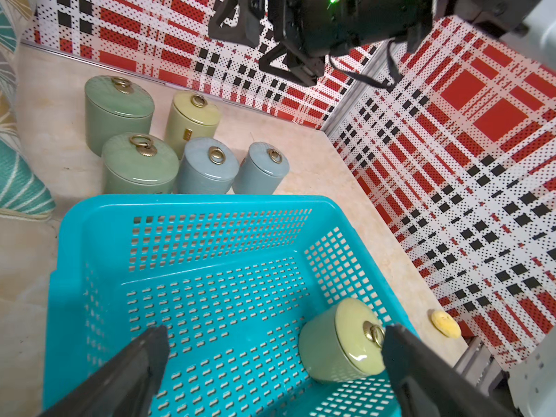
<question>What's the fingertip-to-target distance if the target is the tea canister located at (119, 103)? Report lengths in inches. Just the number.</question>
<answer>13.4</answer>
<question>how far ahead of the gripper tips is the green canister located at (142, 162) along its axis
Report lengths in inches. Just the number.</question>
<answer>7.7</answer>
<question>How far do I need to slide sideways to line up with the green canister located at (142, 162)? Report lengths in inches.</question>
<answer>left 5.9</answer>
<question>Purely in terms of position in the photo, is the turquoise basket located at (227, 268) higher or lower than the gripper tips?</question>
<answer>higher</answer>
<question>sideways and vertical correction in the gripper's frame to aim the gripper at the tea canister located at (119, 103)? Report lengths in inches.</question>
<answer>left 7.9 and up 2.4</answer>
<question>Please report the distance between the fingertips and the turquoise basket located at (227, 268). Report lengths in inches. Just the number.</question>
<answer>10.3</answer>
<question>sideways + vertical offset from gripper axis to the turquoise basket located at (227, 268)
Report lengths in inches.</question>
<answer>left 2.7 and down 5.7</answer>
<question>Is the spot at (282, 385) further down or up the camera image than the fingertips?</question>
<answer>down</answer>
